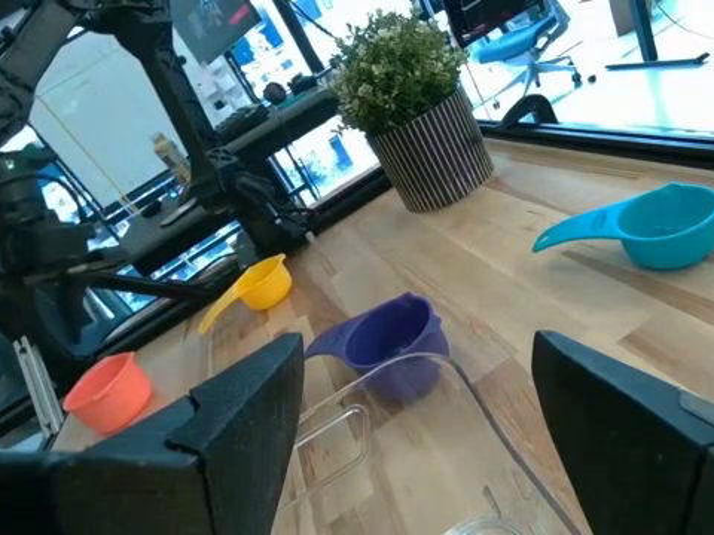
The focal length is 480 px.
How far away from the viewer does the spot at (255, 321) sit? The camera is separated from the spot at (255, 321) by 0.615 metres.
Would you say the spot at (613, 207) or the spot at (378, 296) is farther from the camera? From the camera's viewpoint, the farther of the spot at (613, 207) and the spot at (378, 296) is the spot at (378, 296).
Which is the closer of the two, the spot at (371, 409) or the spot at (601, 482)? Between the spot at (601, 482) and the spot at (371, 409), the nearer to the camera turns out to be the spot at (601, 482).
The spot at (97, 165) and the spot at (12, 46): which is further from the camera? Out of the spot at (97, 165) and the spot at (12, 46), the one further from the camera is the spot at (97, 165).
